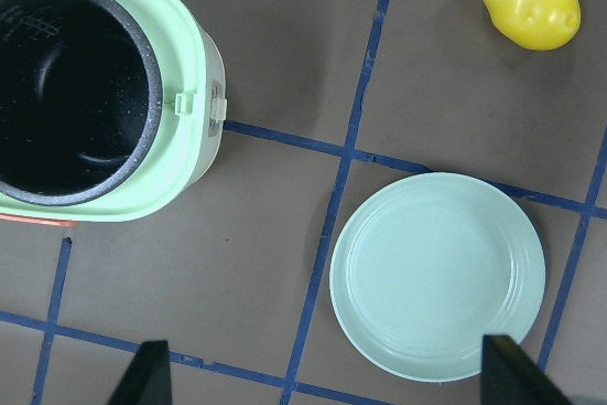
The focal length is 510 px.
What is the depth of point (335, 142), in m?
0.491
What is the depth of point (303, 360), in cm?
50.9
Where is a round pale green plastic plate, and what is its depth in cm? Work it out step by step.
Pixel: (437, 263)
Opposite edges: (350, 341), (521, 211)
Apparent size = √((521 − 350)² + (341 − 211)²) = 215 px
True size ≈ 20.1 cm
Depth = focal length × true size ÷ apparent size = 510 × 20.1 ÷ 215 = 47.7 cm
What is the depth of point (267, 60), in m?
0.486
